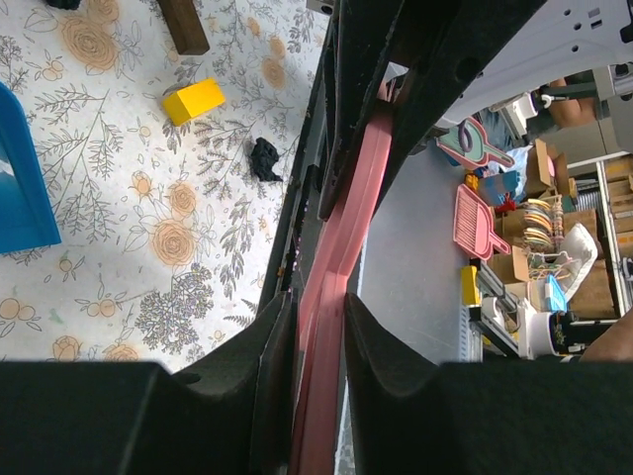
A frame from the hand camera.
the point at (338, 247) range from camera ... 5.7 in
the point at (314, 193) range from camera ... 21.0 in
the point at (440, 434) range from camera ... 1.5 in
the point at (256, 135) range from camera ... 18.7 in
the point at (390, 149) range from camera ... 6.1 in
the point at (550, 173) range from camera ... 147.8 in
